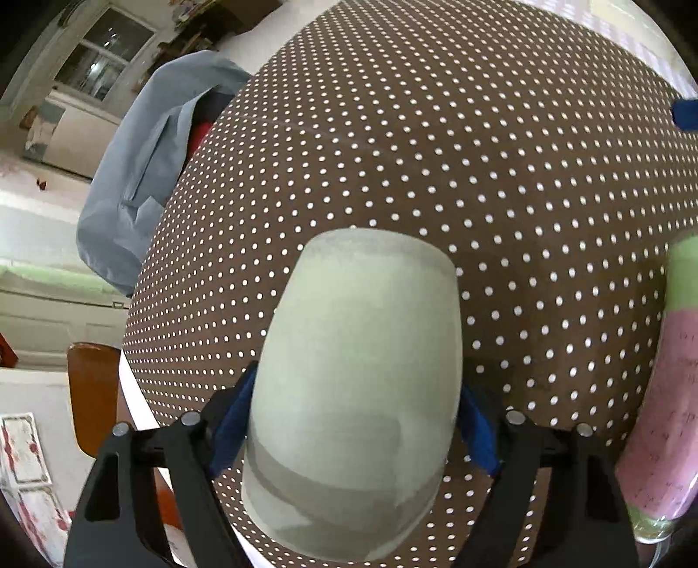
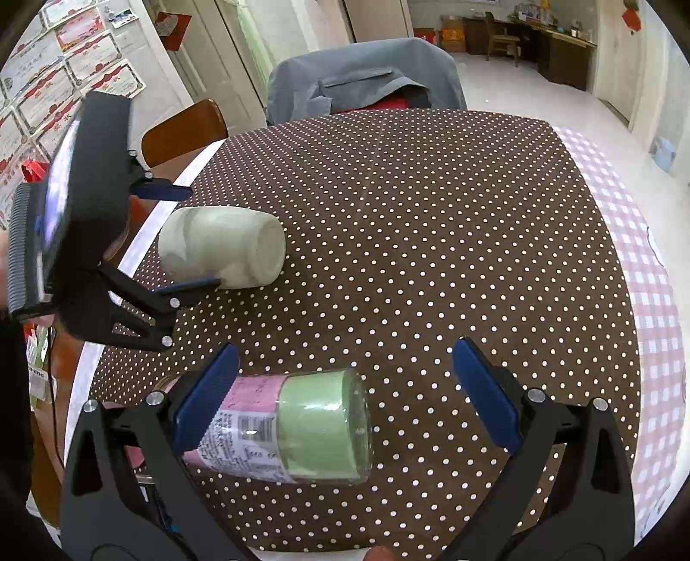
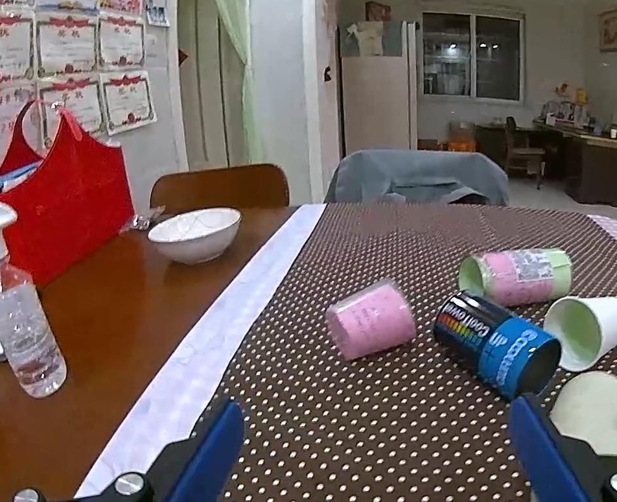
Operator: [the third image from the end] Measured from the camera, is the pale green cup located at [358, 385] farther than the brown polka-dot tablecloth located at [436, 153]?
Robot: no
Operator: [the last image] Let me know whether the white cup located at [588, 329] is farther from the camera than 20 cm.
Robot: yes
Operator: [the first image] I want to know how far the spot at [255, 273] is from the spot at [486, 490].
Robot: around 18.7 cm
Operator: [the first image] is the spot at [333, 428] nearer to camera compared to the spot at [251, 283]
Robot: yes
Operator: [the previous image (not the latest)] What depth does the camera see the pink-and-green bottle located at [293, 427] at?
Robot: around 10.4 cm
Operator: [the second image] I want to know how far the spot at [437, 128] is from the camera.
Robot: around 31.6 cm
